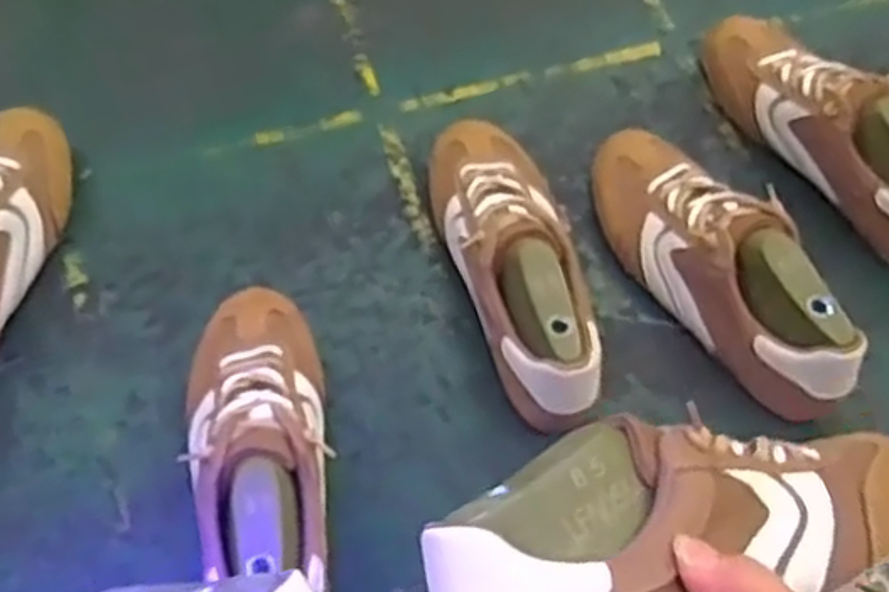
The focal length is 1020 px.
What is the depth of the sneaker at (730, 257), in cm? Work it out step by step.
Opposite edges: (606, 138), (854, 389)
True size parallel to the image plane: about 25.4 cm
Apparent size = sqrt((854 - 606)^2 + (389 - 138)^2) = 353 px
Depth = focal length * true size / apparent size = 1020 * 25.4 / 353 = 73.4 cm
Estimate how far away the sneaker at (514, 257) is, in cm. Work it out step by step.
Opposite edges: (456, 122), (584, 421)
True size parallel to the image plane: about 23.0 cm
Apparent size = sqrt((584 - 456)^2 + (421 - 122)^2) = 325 px
Depth = focal length * true size / apparent size = 1020 * 23.0 / 325 = 72.2 cm
